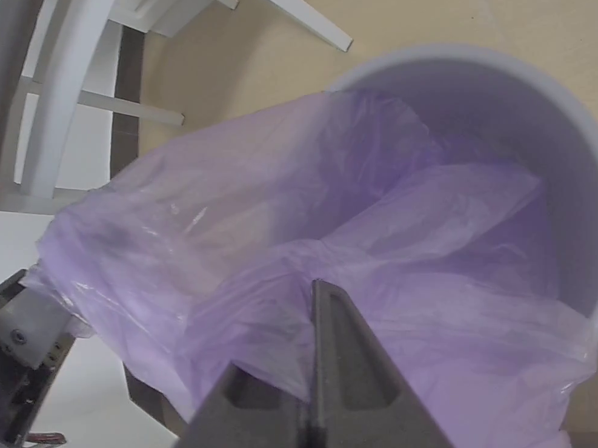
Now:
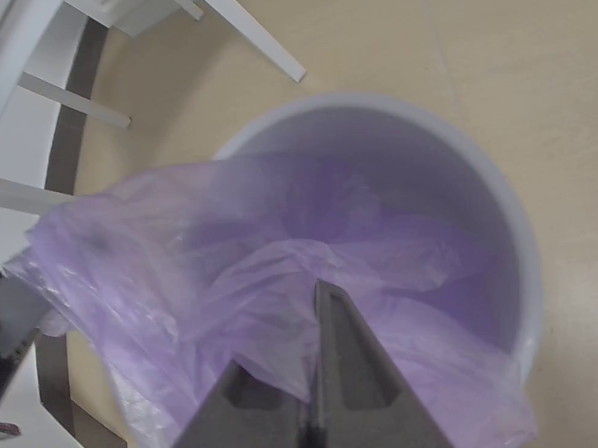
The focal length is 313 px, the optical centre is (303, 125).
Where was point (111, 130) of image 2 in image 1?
[166, 129]
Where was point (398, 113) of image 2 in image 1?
[468, 57]
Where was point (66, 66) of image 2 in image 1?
[112, 76]
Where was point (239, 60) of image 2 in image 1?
[282, 40]
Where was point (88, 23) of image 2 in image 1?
[125, 32]
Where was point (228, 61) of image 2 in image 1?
[271, 43]
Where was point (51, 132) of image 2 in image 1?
[108, 141]
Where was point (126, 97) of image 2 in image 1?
[176, 95]
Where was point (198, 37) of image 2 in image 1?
[236, 25]
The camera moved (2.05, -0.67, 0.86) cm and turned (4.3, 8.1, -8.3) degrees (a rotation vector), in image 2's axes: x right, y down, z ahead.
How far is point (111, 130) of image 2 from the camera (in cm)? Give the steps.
Same point in image 1: (166, 129)
Lens distortion: too large to triangulate
Depth by eye: about 77.0 cm
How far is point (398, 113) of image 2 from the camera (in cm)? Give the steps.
Same point in image 1: (468, 57)
Lens distortion: too large to triangulate
Depth by eye: about 16.8 cm
